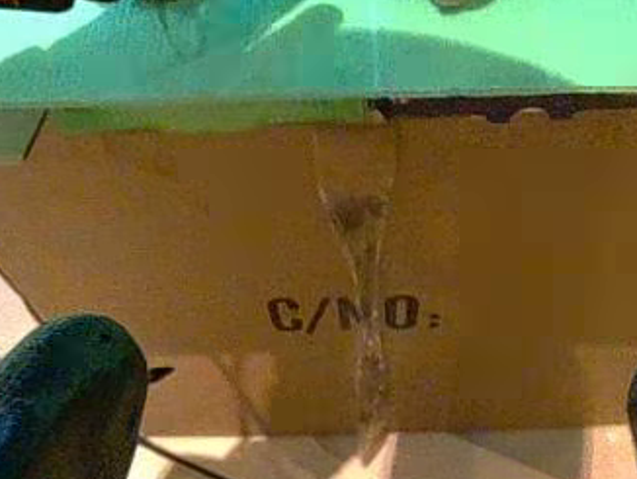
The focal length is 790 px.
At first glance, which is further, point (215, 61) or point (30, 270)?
point (30, 270)

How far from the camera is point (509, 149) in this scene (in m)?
0.416

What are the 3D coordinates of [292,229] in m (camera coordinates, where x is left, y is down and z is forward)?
(0.017, -0.006, 0.481)

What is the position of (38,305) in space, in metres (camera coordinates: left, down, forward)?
(0.205, 0.049, 0.575)

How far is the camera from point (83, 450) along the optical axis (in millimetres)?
78

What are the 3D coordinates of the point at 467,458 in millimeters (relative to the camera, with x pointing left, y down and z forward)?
(-147, 217, 766)

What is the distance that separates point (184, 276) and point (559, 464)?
0.438 meters

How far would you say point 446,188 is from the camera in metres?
0.443

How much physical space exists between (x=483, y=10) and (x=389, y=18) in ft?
0.109

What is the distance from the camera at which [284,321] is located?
0.581m

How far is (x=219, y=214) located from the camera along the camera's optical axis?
470 millimetres

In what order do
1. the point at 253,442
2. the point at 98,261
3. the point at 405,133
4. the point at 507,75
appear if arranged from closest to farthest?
the point at 507,75 → the point at 405,133 → the point at 98,261 → the point at 253,442

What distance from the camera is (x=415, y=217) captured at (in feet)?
1.528

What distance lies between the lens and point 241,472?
789 mm

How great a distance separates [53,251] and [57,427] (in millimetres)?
463

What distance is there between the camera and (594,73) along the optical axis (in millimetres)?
261

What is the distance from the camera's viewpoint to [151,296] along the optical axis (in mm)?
552

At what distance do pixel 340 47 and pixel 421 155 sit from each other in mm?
152

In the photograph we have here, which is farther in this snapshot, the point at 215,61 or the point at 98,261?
the point at 98,261

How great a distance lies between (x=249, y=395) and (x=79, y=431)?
2.117ft

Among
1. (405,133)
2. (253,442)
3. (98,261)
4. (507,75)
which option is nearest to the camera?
(507,75)

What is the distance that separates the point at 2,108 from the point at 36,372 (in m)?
0.223

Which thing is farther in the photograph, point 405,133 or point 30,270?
point 30,270
